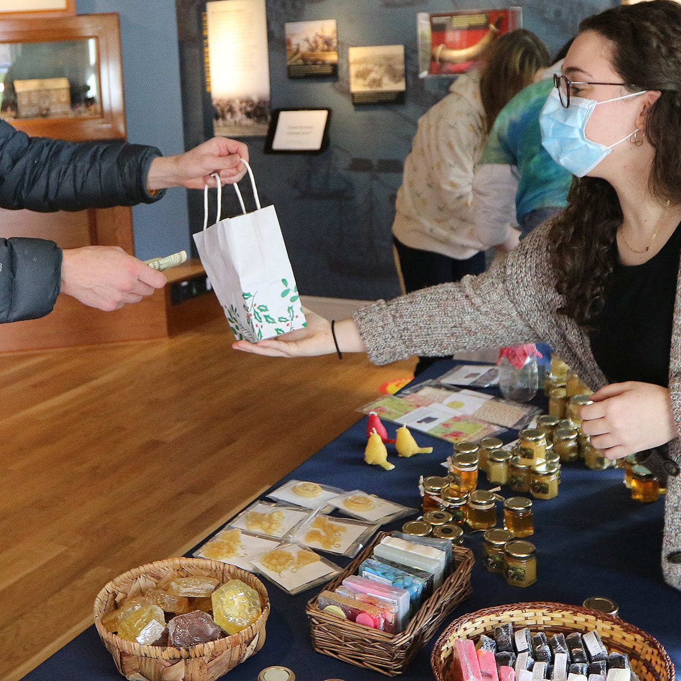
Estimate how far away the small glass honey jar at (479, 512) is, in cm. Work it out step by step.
Edges: (481, 489), (481, 530)
Real size ≈ 8.0 cm
Size in pixels = 530 - 489 = 41 px
Focal length ≈ 970 px
Depth = focal length × real size / size in pixels = 970 × 8.0 / 41 = 189.3 cm
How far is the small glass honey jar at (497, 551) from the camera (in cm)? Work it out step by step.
Edges: (499, 528), (499, 574)
Real size ≈ 8.3 cm
Size in pixels = 574 - 528 = 46 px
Depth = focal length × real size / size in pixels = 970 × 8.3 / 46 = 175.0 cm
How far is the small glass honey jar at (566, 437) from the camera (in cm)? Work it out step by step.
Edges: (566, 418), (565, 462)
Real size ≈ 9.9 cm
Size in pixels = √((566 - 565)² + (462 - 418)²) = 44 px
Depth = focal length × real size / size in pixels = 970 × 9.9 / 44 = 218.2 cm
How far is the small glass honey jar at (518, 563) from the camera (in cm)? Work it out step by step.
Edges: (520, 539), (520, 587)
Real size ≈ 8.2 cm
Size in pixels = 587 - 539 = 48 px
Depth = focal length × real size / size in pixels = 970 × 8.2 / 48 = 165.7 cm
